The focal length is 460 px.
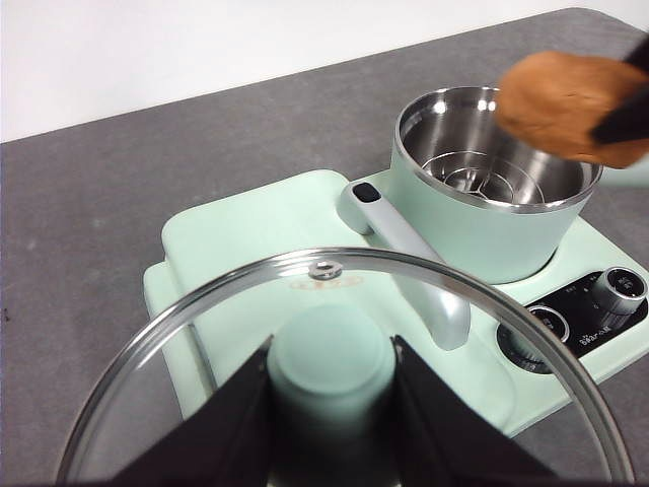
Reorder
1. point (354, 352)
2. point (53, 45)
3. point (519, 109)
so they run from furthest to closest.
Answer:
1. point (53, 45)
2. point (519, 109)
3. point (354, 352)

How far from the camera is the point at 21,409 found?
1.135 feet

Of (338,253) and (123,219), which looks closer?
(338,253)

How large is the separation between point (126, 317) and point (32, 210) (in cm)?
19.0

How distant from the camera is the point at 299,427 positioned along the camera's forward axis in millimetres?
102

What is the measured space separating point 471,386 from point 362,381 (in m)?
0.200

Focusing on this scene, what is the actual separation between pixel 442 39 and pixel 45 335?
73.0 centimetres

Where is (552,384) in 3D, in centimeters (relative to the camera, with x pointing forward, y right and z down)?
(31.1, 14.8, 9.4)

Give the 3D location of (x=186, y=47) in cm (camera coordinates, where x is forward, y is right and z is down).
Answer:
(60.4, -19.0, -25.7)

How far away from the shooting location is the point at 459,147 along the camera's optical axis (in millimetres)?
426

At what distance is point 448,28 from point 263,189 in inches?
22.52

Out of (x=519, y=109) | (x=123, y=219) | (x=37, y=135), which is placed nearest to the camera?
(x=519, y=109)

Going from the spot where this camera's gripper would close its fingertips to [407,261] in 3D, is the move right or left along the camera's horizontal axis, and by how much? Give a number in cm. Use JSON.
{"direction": "right", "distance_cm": 3.1}

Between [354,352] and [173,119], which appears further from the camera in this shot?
[173,119]

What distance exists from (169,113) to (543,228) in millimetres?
502

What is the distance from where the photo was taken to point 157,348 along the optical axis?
16.1 centimetres

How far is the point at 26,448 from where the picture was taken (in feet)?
1.071

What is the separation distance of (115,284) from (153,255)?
45mm

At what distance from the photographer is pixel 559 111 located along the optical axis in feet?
0.728

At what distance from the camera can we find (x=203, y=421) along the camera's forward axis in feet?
0.269

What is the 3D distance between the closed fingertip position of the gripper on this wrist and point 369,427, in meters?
0.035

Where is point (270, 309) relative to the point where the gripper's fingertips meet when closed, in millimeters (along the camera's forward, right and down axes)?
(172, -41, 17)

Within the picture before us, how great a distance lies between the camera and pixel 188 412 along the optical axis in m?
0.275

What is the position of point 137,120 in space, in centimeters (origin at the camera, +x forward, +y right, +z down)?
(61.2, -25.7, -16.4)

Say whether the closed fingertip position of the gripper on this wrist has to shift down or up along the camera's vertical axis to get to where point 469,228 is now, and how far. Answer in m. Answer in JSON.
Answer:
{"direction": "up", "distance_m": 0.038}

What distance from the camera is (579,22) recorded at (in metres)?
0.860
